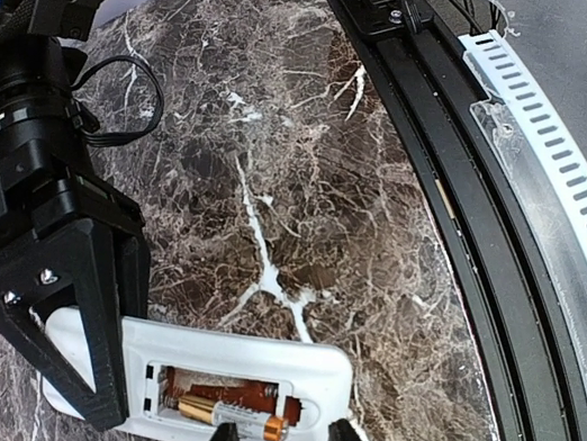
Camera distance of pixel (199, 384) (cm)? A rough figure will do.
Approximately 14 centimetres
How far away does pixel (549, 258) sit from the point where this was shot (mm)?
Approximately 203 millimetres
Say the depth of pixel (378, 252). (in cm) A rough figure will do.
Approximately 24 centimetres
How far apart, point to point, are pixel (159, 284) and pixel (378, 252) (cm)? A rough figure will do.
Approximately 15 centimetres
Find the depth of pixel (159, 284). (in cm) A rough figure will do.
Approximately 26 centimetres
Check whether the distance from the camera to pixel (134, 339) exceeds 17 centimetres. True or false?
False
